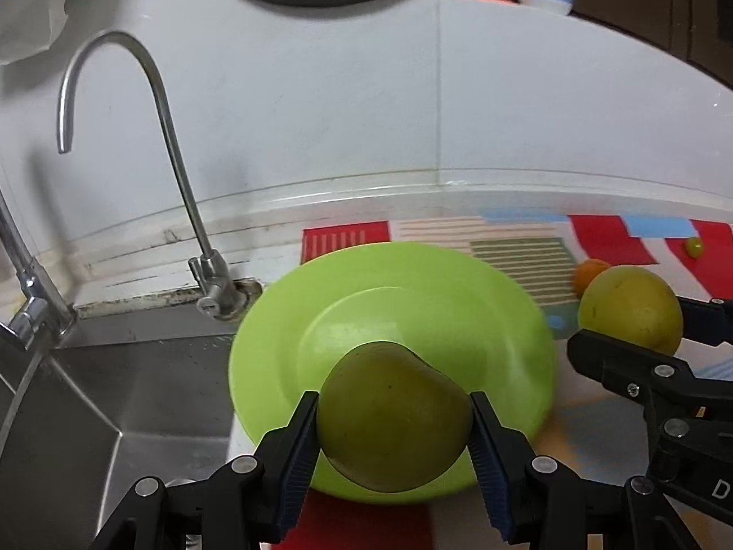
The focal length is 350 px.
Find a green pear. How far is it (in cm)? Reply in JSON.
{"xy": [392, 420], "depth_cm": 8.8}
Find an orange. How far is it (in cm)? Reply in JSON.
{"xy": [586, 270], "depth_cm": 26.1}
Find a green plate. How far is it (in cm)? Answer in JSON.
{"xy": [433, 300], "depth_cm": 26.8}
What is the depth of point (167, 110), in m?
0.18
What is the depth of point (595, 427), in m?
0.19
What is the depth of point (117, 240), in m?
0.32
